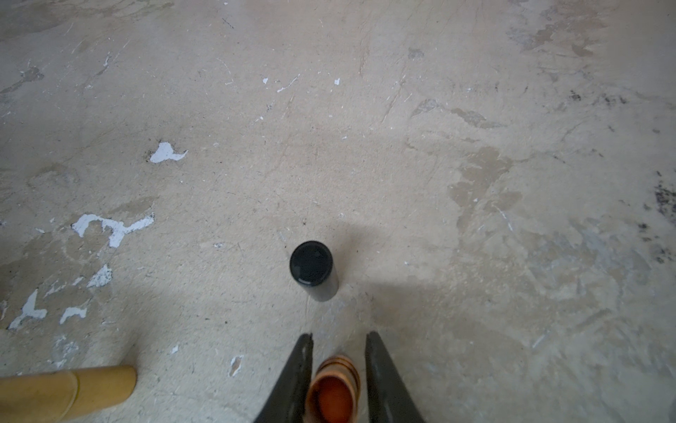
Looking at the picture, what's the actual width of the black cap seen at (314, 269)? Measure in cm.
2.0 centimetres.
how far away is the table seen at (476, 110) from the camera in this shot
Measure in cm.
20.2 centimetres.
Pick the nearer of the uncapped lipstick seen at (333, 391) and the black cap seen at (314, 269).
The uncapped lipstick.
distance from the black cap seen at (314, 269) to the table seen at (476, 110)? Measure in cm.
19.2 centimetres.
